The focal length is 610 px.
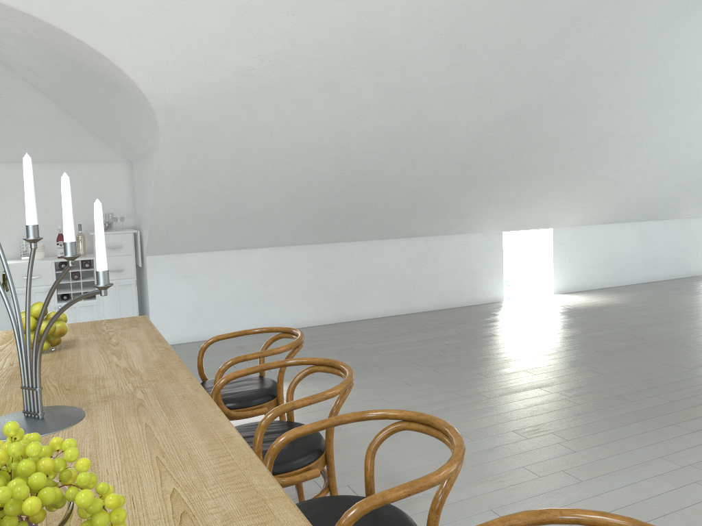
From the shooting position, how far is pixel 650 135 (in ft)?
22.4

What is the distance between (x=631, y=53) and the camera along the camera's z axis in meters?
5.44

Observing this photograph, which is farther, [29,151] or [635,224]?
[635,224]

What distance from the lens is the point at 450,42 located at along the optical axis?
468cm

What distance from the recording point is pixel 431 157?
5.93 meters

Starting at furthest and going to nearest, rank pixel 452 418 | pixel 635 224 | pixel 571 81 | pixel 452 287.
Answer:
pixel 635 224 > pixel 452 287 > pixel 571 81 > pixel 452 418

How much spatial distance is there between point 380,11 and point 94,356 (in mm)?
3007

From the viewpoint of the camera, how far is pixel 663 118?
21.5ft

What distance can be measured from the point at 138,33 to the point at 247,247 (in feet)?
9.46

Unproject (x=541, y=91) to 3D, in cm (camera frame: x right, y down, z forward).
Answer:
(174, -140, 554)

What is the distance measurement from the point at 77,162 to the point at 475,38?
13.7ft

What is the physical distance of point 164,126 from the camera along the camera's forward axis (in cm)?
456

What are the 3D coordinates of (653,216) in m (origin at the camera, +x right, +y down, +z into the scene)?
(4.40, -0.42, 8.84)

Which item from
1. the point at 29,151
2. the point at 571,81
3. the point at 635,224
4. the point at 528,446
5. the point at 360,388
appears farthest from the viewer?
the point at 635,224

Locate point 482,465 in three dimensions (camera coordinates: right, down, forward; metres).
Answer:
(0.68, 1.14, 3.13)

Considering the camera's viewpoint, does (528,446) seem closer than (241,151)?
Yes

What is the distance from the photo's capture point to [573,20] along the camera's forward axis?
487 cm

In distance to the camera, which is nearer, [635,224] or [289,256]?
[289,256]

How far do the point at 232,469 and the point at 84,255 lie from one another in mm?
5320

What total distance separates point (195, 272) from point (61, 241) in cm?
132

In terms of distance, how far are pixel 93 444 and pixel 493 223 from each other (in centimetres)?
653

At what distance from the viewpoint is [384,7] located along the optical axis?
13.8 feet
